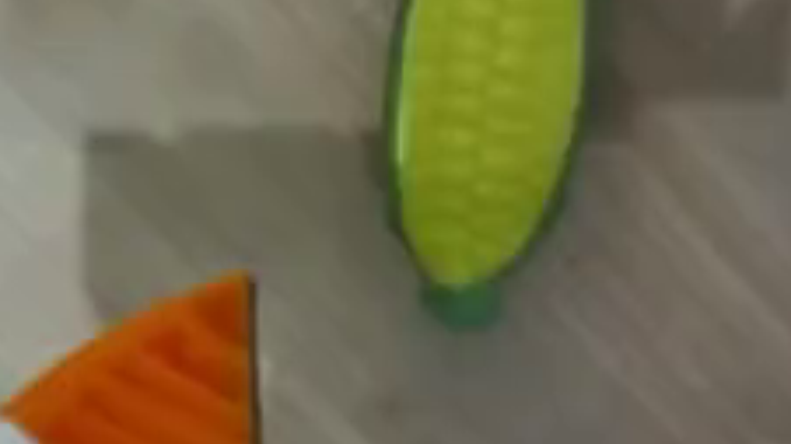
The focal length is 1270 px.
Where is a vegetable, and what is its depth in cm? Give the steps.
Location: (491, 57)
Edge pixels: (391, 61), (587, 70)
Size in the image = √((587 - 391)² + (70 - 61)²) = 196 px
Actual size ≈ 3.6 cm
Distance from the camera = focal length × actual size / size in the image = 1270 × 3.6 / 196 = 23.3 cm
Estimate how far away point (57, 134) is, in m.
0.266
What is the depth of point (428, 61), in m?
0.236
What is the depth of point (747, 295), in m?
0.272
